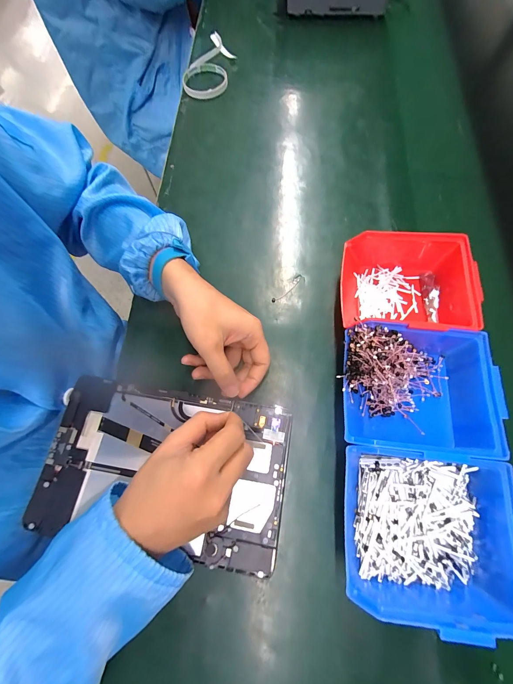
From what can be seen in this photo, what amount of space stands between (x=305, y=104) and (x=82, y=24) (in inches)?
24.12

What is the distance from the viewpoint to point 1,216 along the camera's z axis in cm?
25.0

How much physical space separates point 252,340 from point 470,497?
10.41 inches

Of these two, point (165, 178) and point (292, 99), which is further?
point (292, 99)

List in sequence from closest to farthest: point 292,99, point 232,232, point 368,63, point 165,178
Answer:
point 232,232 → point 165,178 → point 292,99 → point 368,63

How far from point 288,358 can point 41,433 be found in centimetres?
28.6

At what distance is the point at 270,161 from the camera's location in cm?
43.9

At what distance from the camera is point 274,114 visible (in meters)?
0.476

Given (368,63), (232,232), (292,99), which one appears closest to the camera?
(232,232)

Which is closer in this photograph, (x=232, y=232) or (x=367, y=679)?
(x=367, y=679)

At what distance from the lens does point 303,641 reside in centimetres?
25.6

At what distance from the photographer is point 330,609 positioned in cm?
26.6

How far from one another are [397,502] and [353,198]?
0.404 meters

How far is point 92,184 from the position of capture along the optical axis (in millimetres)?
325

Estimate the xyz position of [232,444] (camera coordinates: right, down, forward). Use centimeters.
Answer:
(-2.0, 8.6, 23.2)

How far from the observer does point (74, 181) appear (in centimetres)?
30.4

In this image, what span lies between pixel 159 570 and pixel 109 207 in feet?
1.210

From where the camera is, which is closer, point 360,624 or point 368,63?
point 360,624

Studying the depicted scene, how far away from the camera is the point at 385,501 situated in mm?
271

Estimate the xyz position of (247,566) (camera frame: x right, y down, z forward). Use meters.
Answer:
(-0.008, 0.205, 0.253)

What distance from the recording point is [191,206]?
41.9 centimetres

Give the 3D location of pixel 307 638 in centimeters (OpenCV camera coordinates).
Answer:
(4.8, 27.4, 25.7)

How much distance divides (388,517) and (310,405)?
0.421 ft
